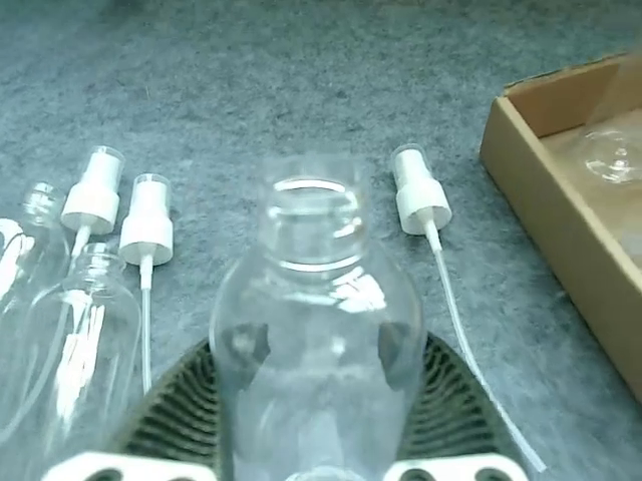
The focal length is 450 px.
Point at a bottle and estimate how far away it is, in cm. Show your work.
Location: (81, 345)
Endpoints: (17, 356), (133, 370)
Span in the image = √((133 − 17)² + (370 − 356)²) = 117 px
Real span ≈ 5.3 cm
Distance = focal length × real span ÷ span in the image = 450 × 5.3 ÷ 117 = 20.4 cm
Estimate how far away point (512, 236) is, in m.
0.212
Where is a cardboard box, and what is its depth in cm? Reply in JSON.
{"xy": [574, 212], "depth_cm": 17.2}
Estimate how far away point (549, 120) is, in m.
0.227
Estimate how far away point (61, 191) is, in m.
0.219
